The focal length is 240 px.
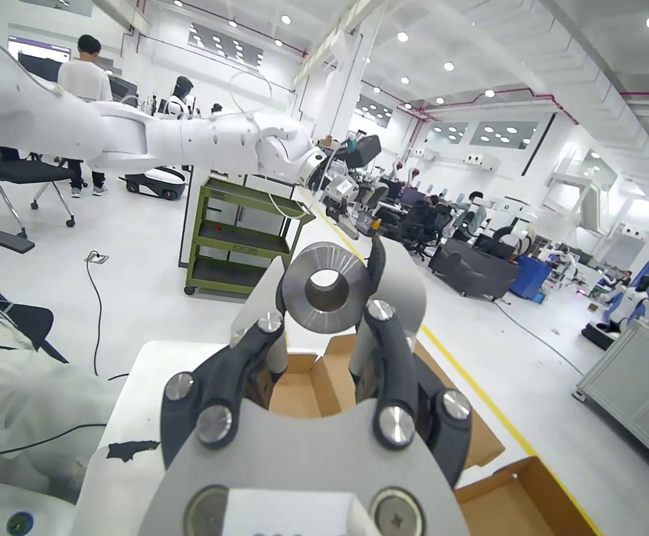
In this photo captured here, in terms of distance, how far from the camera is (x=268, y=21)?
5.123 meters

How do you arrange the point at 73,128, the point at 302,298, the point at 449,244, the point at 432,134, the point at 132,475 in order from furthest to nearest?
the point at 432,134 > the point at 449,244 > the point at 132,475 > the point at 73,128 > the point at 302,298

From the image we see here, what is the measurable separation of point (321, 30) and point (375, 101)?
6.591 feet

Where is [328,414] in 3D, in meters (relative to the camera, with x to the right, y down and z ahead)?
(0.025, 0.339, 0.514)

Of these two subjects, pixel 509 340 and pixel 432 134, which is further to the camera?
pixel 432 134

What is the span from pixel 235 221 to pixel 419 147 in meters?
6.387

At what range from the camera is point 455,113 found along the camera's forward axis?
6.102 meters

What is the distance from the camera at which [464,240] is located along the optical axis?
3.110m

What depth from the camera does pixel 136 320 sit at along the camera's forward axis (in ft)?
4.280

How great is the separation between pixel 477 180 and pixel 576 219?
2172 mm

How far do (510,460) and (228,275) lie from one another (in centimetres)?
198.8

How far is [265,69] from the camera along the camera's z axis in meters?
5.948

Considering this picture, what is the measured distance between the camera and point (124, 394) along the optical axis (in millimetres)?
460

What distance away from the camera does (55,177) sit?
5.062 feet

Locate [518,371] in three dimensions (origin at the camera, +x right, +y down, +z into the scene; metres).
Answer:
(1.701, 0.958, 1.914)

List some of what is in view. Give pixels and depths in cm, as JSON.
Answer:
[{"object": "silver cylinder", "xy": [325, 295], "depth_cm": 11.7}]

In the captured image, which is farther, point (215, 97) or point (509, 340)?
point (215, 97)

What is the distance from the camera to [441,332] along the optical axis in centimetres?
212.4
